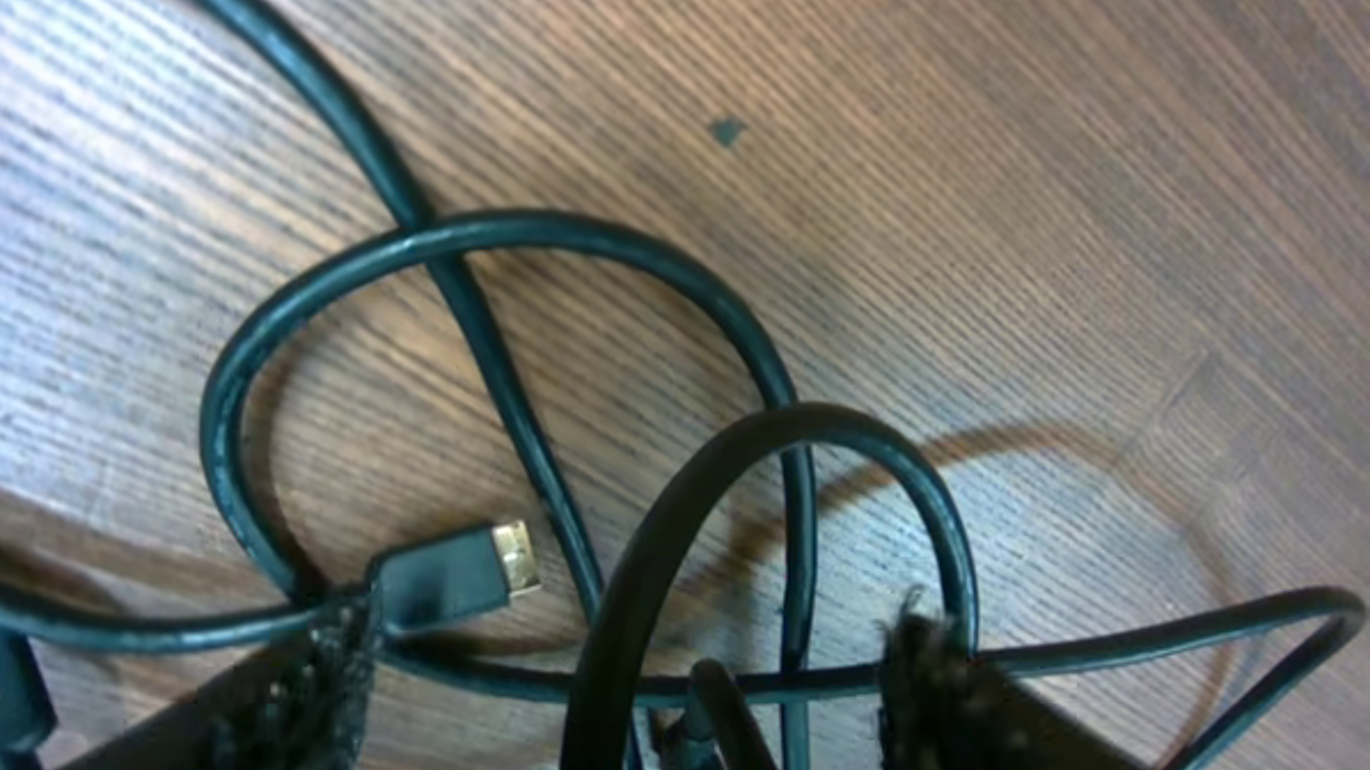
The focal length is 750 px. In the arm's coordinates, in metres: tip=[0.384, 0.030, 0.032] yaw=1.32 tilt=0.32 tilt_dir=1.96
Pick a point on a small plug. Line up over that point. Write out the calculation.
Small plug: pixel (459, 583)
Spot straight below the gripper: (574, 511)
Error right in the picture ≈ -0.021 m
Error up in the picture ≈ -0.007 m
Picture right, in the arm's axes = (cos(yaw), sin(yaw)) = (cos(1.32), sin(1.32)) = (0.248, 0.969)
Picture up, in the arm's axes = (-sin(yaw), cos(yaw)) = (-0.969, 0.248)
Move = error right × picture right + error up × picture up = -0.021 × (0.248, 0.969) + (-0.007) × (-0.969, 0.248) = (0.002, -0.022) m
Goal = tip + move = (0.384, 0.030) + (0.002, -0.022) = (0.386, 0.008) m
Length of the move = √(0.002² + (-0.022)²) = 0.022 m
Lined up before moving (within 0.02 m)? 0.022 ≥ 0.02, so no
